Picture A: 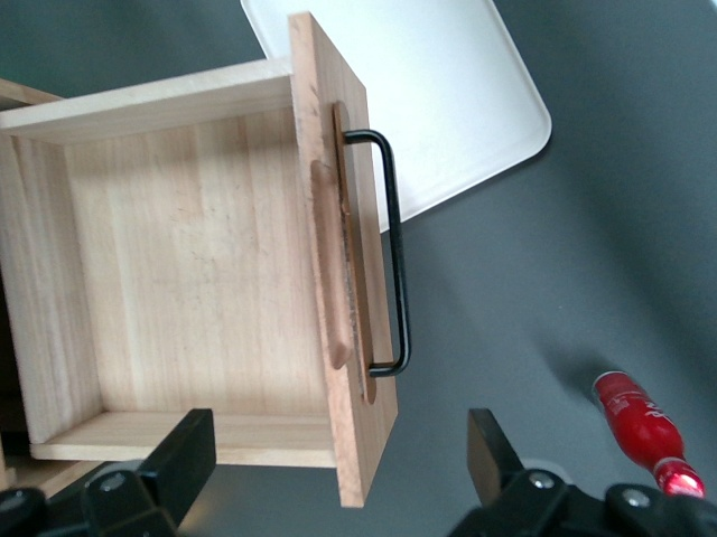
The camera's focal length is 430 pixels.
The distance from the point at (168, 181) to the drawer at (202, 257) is 7.6 cm.
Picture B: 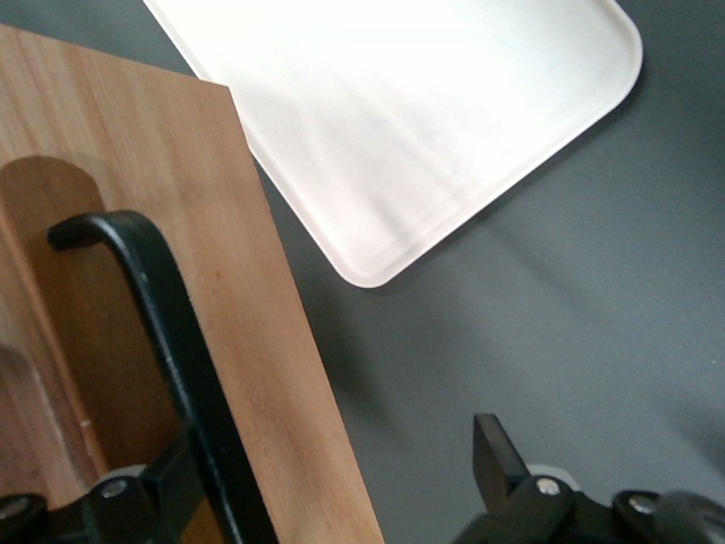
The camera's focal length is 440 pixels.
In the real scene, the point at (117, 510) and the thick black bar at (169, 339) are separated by 4.1 cm, point to point.
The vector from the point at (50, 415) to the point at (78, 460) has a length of 1.5 cm.
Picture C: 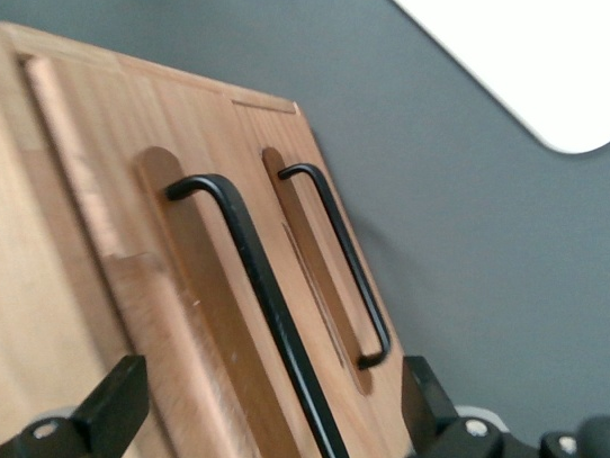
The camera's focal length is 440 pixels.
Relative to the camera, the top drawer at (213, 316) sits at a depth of 19.4 cm.
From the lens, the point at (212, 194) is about 19.5 cm away.
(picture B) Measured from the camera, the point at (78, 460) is 12.1 cm away.
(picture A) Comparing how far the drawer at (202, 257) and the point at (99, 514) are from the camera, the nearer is the point at (99, 514).
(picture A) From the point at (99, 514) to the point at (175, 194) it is 34.7 cm.
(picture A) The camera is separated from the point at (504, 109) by 50.2 cm.
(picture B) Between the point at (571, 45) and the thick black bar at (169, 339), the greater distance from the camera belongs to the point at (571, 45).
